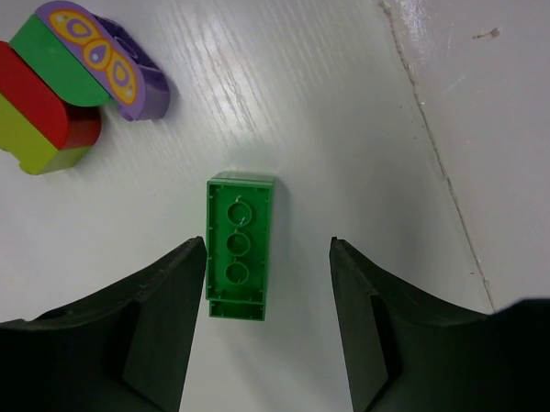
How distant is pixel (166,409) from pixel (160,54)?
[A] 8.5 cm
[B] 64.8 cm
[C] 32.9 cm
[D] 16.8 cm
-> [D]
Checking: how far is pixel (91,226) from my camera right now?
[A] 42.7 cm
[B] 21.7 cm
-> [B]
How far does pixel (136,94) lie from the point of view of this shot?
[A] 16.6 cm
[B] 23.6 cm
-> [A]
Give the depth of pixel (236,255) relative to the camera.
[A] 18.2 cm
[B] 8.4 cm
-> [A]
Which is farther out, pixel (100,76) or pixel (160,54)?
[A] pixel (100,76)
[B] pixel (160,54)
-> [B]
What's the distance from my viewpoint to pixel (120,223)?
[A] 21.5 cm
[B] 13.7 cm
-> [A]
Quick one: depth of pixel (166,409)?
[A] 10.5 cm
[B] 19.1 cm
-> [A]
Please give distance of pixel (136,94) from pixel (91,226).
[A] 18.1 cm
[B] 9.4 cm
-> [B]
